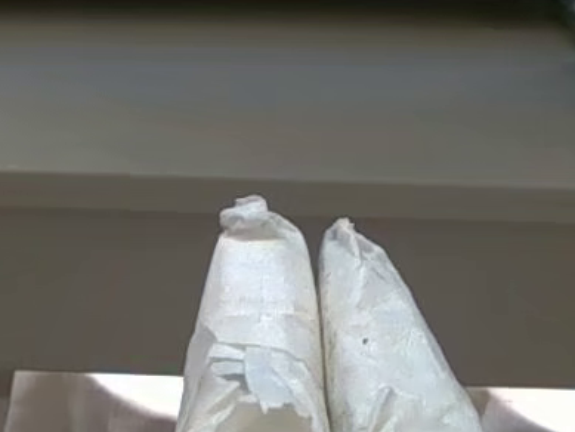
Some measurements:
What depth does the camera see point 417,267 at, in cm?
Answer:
About 34.3 centimetres.
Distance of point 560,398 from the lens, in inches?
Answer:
About 22.6 inches.
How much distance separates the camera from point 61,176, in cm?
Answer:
About 31.7 centimetres.
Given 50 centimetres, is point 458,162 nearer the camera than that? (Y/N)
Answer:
Y.
